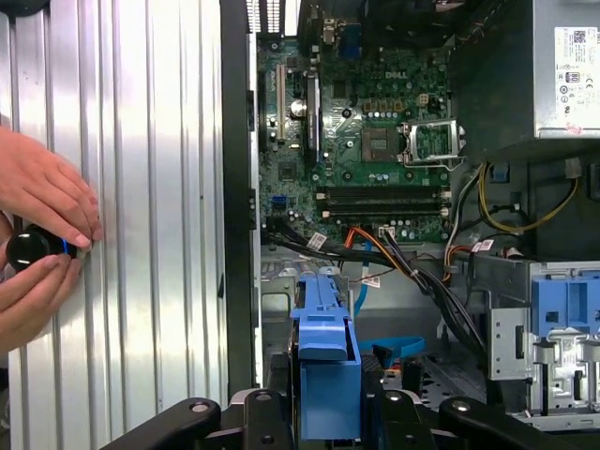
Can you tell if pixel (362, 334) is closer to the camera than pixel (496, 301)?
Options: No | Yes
No
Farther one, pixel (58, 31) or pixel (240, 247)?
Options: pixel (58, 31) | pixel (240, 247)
pixel (58, 31)
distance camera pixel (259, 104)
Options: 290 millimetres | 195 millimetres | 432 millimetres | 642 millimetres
432 millimetres
